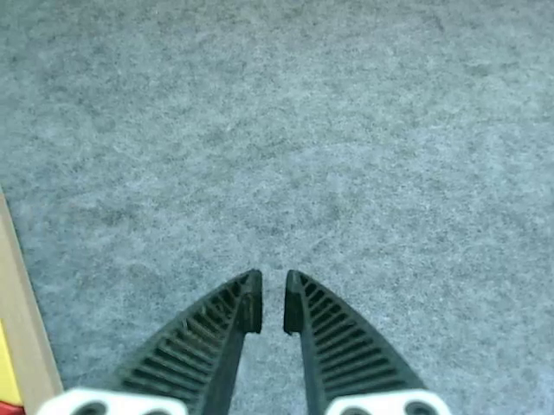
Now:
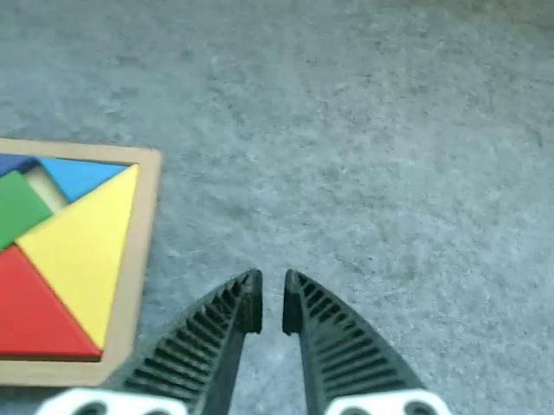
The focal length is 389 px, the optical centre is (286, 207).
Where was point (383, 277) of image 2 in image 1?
[305, 230]
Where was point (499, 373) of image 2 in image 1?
[462, 287]
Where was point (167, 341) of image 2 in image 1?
on the gripper
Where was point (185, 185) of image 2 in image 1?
[48, 207]
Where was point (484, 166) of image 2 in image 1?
[385, 71]
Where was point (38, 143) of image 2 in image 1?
out of view
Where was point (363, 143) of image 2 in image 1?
[244, 92]
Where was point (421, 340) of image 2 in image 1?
[366, 282]
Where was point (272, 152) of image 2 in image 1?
[142, 135]
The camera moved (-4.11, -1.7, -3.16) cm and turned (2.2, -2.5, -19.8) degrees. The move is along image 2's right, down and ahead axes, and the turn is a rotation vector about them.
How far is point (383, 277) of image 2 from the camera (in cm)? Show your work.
Match in image 1: (305, 230)
Lens distortion: small
Corrected for the turn = (305, 230) rotated by (-2.2, 2.5, 19.8) degrees = (310, 253)
Shift in x = 310 − 383 = -73 px
Pixels from centre = 310 − 286 = 24 px
Depth = (focal length × move right − pixels from centre × move ahead) / shift = (389 × (-4.11) − 24 × (-3.16)) / (-73) = (-1598.79 − (-75.84)) / (-73) = -1522.95 / (-73) = 20.9 cm
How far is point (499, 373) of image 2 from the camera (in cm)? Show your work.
Match in image 1: (462, 287)
Lens distortion: small
Corrected for the turn = (462, 287) rotated by (-2.2, 2.5, 19.8) degrees = (443, 364)
Shift in x = 443 − 499 = -56 px
Pixels from centre = 443 − 286 = 157 px
Depth = (focal length × move right − pixels from centre × move ahead) / shift = (389 × (-4.11) − 157 × (-3.16)) / (-56) = (-1598.79 − (-496.12)) / (-56) = -1102.67 / (-56) = 19.7 cm
